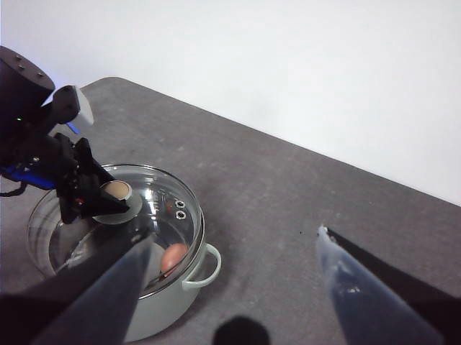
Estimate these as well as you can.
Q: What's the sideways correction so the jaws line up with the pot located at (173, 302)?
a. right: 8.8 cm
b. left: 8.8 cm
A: b.
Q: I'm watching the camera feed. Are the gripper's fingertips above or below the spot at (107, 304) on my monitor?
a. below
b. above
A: b.
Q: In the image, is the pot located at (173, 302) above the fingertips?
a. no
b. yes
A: a.
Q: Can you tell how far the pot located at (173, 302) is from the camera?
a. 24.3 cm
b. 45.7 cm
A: b.
